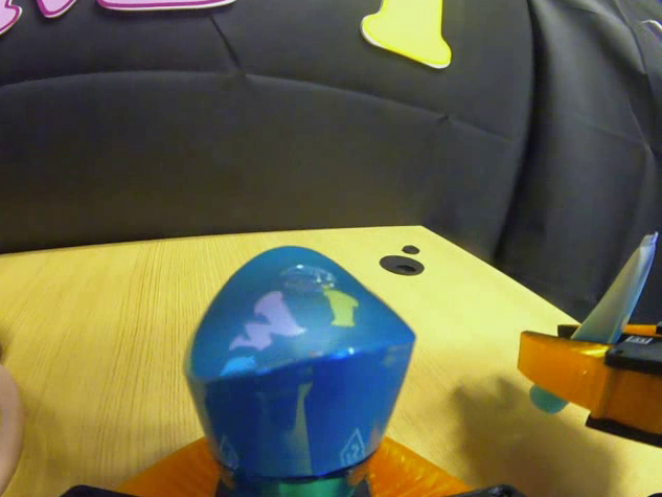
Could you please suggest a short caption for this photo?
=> Gripper over a wooden table
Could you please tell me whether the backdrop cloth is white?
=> No, the backdrop cloth is black.
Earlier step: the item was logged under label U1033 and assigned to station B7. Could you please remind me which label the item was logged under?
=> U1033
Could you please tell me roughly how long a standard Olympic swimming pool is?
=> 50 metres
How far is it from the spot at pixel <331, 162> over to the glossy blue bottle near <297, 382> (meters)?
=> 0.401 metres
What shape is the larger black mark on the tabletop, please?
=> Roughly oval
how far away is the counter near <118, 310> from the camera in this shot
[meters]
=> 0.255 metres
